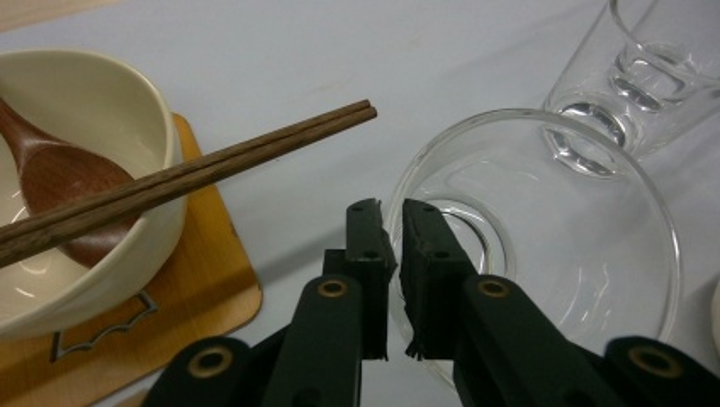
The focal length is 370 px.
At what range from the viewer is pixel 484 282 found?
7.3 cm

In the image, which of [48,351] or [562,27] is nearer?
[48,351]

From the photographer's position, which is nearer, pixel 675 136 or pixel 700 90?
pixel 700 90

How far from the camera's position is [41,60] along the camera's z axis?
158 mm

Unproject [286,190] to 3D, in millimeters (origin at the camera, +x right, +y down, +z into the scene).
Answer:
(-41, -8, 210)

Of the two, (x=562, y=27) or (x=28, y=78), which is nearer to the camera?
(x=28, y=78)

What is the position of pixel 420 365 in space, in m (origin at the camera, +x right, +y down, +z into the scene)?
(0.029, 0.075, 0.171)

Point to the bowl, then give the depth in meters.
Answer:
(121,111), 0.175 meters

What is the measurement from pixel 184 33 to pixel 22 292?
0.635 feet

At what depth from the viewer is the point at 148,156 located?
0.615 feet

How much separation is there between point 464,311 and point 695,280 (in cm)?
20.6

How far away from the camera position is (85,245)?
0.513 feet

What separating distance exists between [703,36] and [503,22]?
124 mm

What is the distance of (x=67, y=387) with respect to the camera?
15.7 cm

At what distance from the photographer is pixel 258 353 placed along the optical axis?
0.207ft

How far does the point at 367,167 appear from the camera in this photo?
0.219 m

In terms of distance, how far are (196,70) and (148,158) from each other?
9.1cm

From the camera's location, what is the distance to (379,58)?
10.29 inches

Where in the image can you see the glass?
[544, 246]
